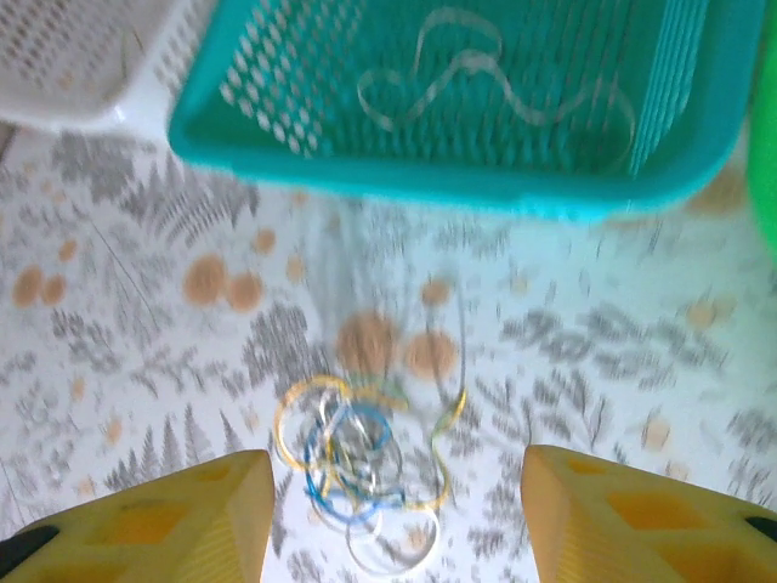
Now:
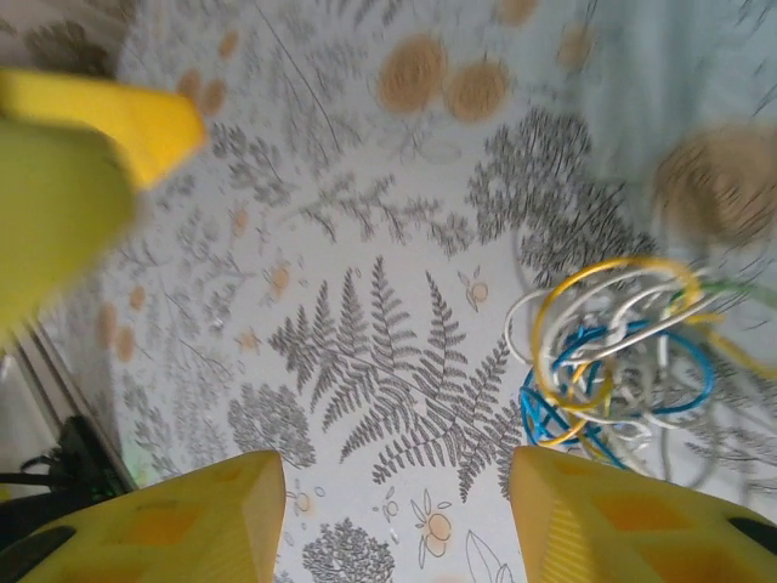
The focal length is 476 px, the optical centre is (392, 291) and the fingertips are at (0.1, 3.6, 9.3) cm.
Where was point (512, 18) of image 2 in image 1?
[262, 250]
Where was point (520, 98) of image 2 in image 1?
[268, 297]
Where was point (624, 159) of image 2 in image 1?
[322, 331]
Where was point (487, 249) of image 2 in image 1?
[256, 392]
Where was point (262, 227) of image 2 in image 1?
[98, 391]
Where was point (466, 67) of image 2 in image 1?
[238, 277]
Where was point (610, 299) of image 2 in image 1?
[322, 411]
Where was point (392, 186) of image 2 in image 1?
[196, 354]
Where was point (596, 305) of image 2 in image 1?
[316, 416]
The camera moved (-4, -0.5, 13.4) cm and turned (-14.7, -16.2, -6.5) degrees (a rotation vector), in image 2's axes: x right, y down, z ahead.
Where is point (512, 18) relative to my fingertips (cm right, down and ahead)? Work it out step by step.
Match in image 1: (262, 250)
Lens distortion: small
Corrected for the turn = (262, 250) rotated by (14.7, 16.2, 6.5) degrees = (409, 117)
Parallax in x = 409 − 512 = -103 px
Pixels from centre = 409 − 392 = 17 px
Depth = (focal length × move right − pixels from centre × move ahead) ÷ parallax = (476 × (-4) − 17 × 13.4) ÷ (-103) = (-1904 − 227.8) ÷ (-103) = -2131.8 ÷ (-103) = 20.7 cm
Right of the camera ≈ 5.3 cm
Down from the camera ≈ -12.0 cm
Offset = (right, down, depth) − fingertips = (5.3, -12.0, 20.7) − (0.1, 3.6, 9.3) = (5.2, -15.6, 11.4) cm
Is that point where the fingertips would close? no
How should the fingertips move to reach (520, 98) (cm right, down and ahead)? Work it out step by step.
Match in image 1: (268, 297)
Lens distortion: small
Corrected for the turn = (268, 297) rotated by (14.7, 16.2, 6.5) degrees = (411, 167)
Parallax in x = 411 − 520 = -109 px
Pixels from centre = 411 − 392 = 19 px
Depth = (focal length × move right − pixels from centre × move ahead) ÷ parallax = (476 × (-4) − 19 × 13.4) ÷ (-109) = (-1904 − 254.6) ÷ (-109) = -2158.6 ÷ (-109) = 19.8 cm
Right of the camera = (x − centre x) × depth ÷ focal length = (520 − 392) × 19.8 ÷ 476 = 5.3 cm
Down from the camera = (y − centre y) × depth ÷ focal length = (98 − 291) × 19.8 ÷ 476 = -8.0 cm
Offset = (right, down, depth) − fingertips = (5.3, -8.0, 19.8) − (0.1, 3.6, 9.3) = (5.2, -11.6, 10.5) cm
Is that point where the fingertips would close? no
